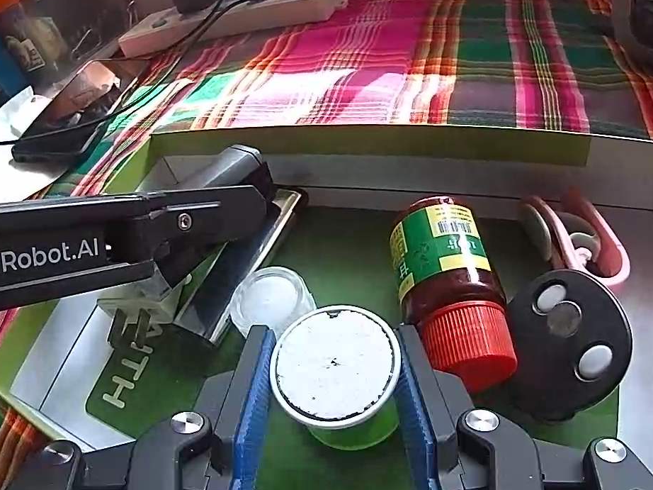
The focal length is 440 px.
Operator: Tapping the red-capped bottle at 450,293 on its left edge sends it which way, toward the centre or away from the centre of the image?
Robot: away from the centre
Operator: Which way should the wrist camera pan, right or left, to bring the red-capped bottle at 450,293 to the middle of the image?
Robot: right
